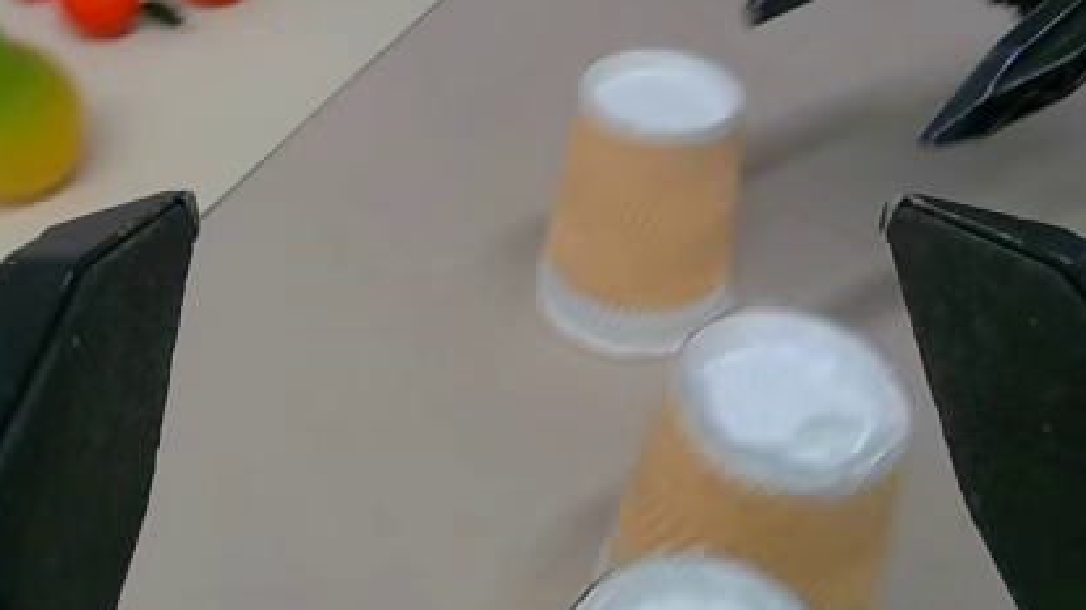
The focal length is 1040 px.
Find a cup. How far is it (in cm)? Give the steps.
Location: (637, 265)
Edge pixels: (628, 354), (655, 51)
Apparent span = sqrt((655 - 628)**2 + (354 - 51)**2) = 304 px
True span ~ 10.2 cm
Distance from the camera = focal length * true span / apparent span = 1040 * 10.2 / 304 = 34.9 cm
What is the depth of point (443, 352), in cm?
35.3
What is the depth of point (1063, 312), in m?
0.076
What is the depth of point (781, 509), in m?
0.213
